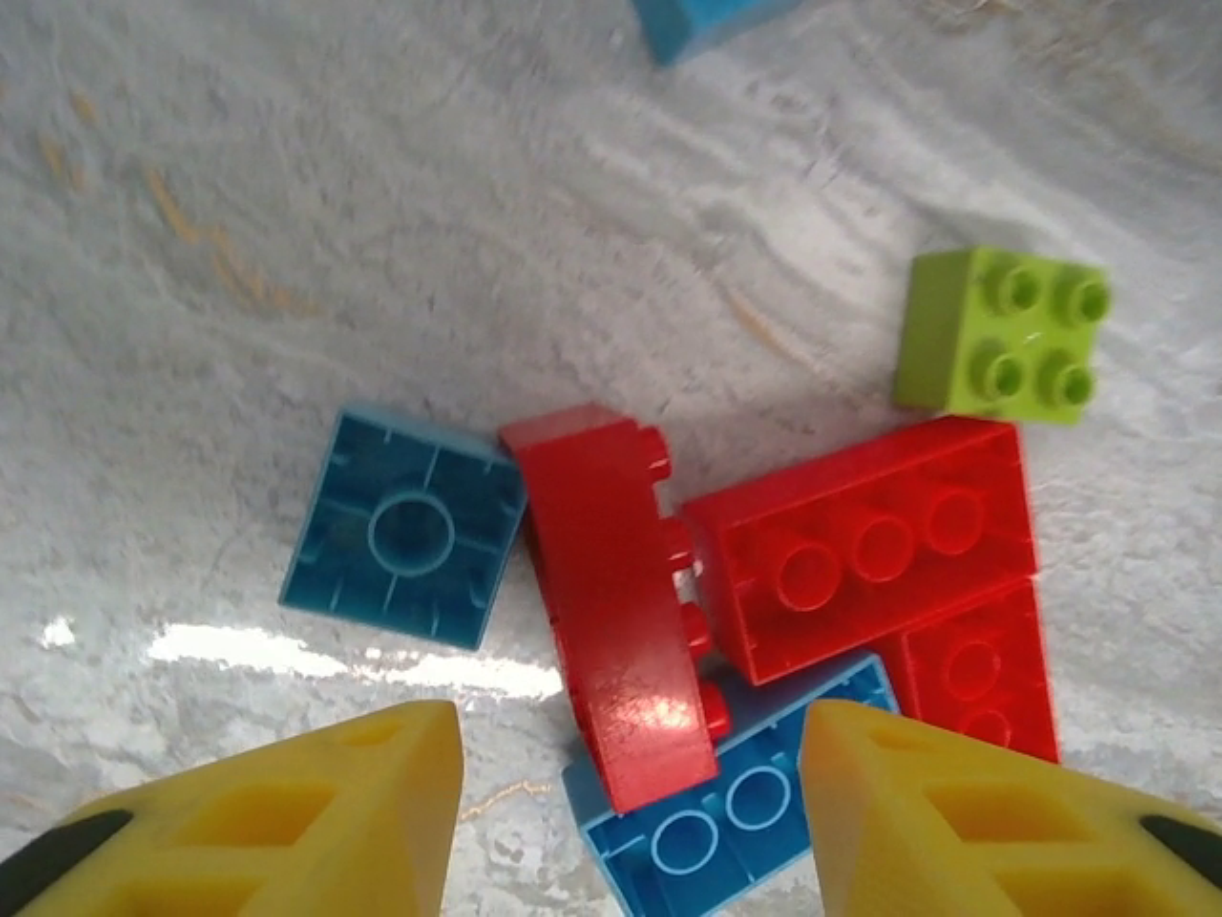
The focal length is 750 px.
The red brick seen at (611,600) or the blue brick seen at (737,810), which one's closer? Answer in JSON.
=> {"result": "red brick"}
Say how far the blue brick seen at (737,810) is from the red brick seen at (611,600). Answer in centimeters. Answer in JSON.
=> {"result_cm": 5.6}
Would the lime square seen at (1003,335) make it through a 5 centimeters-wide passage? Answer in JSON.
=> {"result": true}
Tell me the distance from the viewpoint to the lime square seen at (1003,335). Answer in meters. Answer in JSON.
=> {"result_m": 0.143}
